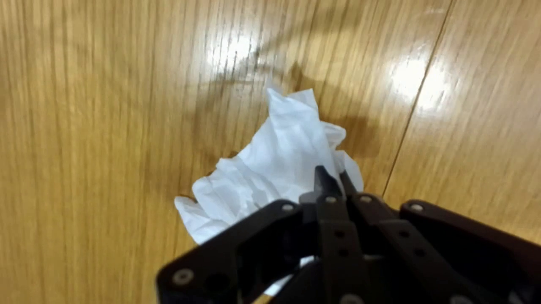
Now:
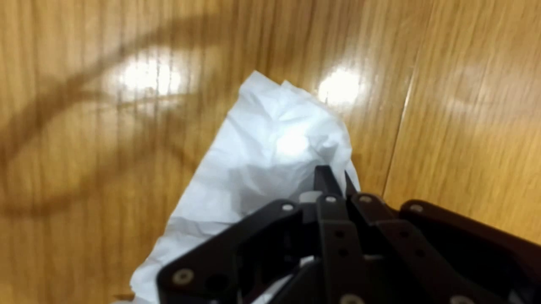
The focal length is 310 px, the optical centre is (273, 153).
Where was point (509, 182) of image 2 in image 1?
[513, 192]
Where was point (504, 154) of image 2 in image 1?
[509, 165]
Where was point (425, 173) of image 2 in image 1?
[428, 170]
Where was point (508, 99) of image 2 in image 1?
[516, 116]
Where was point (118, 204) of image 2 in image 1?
[189, 154]
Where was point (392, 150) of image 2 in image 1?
[399, 146]
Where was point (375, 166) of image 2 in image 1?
[383, 156]
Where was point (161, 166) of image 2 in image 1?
[220, 132]
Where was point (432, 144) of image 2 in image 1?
[437, 146]
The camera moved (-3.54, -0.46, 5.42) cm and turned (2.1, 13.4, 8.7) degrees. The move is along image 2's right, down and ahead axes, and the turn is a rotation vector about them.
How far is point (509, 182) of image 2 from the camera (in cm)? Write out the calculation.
In image 1: (513, 192)
Lens distortion: small
Corrected for the turn = (513, 192) rotated by (-2.1, -13.4, -8.7) degrees = (417, 171)
Disparity in x = 417 - 509 = -92 px
Pixels from centre = 417 - 273 = 144 px
Depth = (focal length * move right - pixels from centre * move ahead) / disparity = (310 * (-3.54) - 144 * 5.42) / (-92) = (-1097.4 - 780.48) / (-92) = -1877.88 / (-92) = 20.4 cm
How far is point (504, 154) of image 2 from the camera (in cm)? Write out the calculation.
In image 1: (509, 165)
Lens distortion: small
Corrected for the turn = (509, 165) rotated by (-2.1, -13.4, -8.7) degrees = (411, 148)
Disparity in x = 411 - 504 = -93 px
Pixels from centre = 411 - 273 = 138 px
Depth = (focal length * move right - pixels from centre * move ahead) / disparity = (310 * (-3.54) - 138 * 5.42) / (-93) = (-1097.4 - 747.96) / (-93) = -1845.36 / (-93) = 19.8 cm
